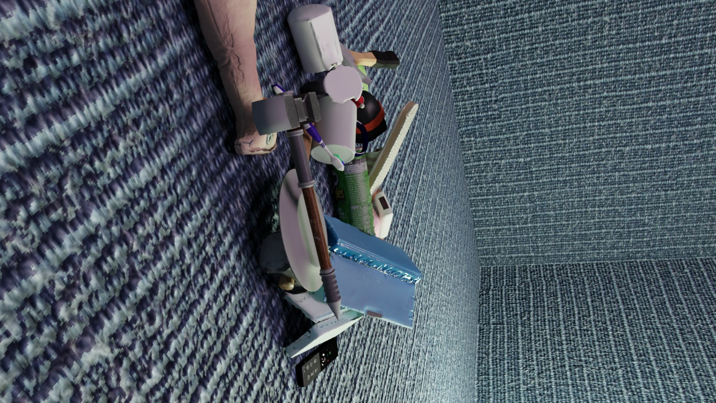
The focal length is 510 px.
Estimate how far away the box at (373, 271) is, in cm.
90.3
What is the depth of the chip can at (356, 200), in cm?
100.7
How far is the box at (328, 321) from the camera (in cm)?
84.3
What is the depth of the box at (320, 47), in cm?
87.7
